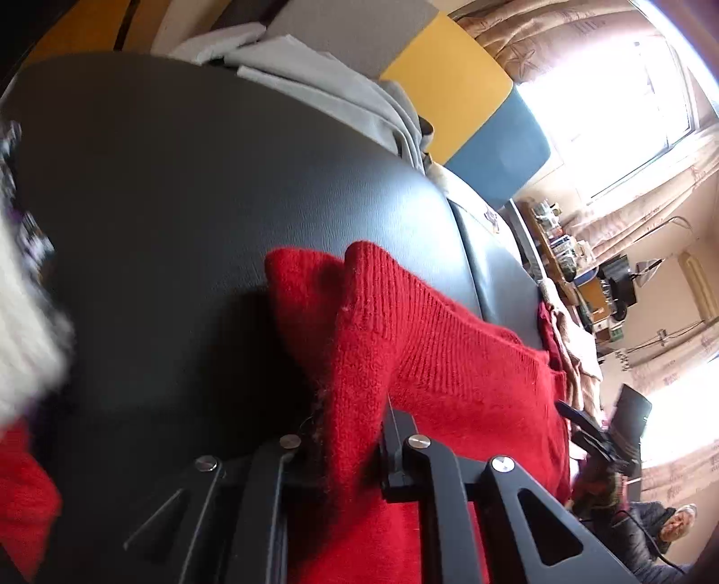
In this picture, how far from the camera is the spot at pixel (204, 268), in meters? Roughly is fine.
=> 0.14 meters
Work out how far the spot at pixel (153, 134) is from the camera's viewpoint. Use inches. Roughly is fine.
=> 6 inches
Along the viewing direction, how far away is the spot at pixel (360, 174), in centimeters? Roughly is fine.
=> 28 centimeters
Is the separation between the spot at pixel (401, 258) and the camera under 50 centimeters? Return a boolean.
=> true
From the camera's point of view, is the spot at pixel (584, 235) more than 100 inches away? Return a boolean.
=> false
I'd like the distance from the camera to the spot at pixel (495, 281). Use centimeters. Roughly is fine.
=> 40 centimeters
